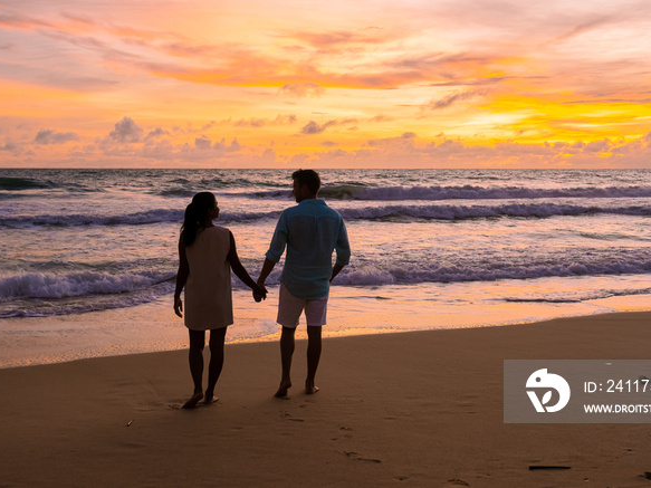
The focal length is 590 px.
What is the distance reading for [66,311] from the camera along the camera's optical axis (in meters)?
8.56

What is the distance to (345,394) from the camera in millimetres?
4890

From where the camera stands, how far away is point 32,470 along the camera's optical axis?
3.42 m

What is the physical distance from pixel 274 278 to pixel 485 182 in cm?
4795

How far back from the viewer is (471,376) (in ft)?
17.6

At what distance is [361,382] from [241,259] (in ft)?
26.6

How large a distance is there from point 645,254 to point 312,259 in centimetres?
1237

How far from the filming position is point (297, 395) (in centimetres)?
486

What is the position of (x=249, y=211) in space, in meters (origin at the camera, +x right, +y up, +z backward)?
(-3.53, 1.51, -27.48)

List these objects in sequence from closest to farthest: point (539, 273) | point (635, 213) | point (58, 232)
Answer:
point (539, 273)
point (58, 232)
point (635, 213)

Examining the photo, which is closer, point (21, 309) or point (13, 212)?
point (21, 309)

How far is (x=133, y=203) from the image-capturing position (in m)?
29.2

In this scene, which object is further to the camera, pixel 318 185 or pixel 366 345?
pixel 366 345

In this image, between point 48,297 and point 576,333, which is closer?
point 576,333

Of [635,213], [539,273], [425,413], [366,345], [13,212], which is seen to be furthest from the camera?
[635,213]

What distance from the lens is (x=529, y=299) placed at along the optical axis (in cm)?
972

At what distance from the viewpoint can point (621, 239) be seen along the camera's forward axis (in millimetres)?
17943

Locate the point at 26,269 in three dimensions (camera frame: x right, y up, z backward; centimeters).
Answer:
(-578, -50, -1142)

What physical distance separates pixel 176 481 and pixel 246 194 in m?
36.4

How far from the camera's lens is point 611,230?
67.8ft

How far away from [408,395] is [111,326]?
14.6ft

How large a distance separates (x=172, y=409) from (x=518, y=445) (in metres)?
2.53

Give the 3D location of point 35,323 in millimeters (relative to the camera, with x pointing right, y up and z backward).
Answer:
(-3855, -1053, -7851)
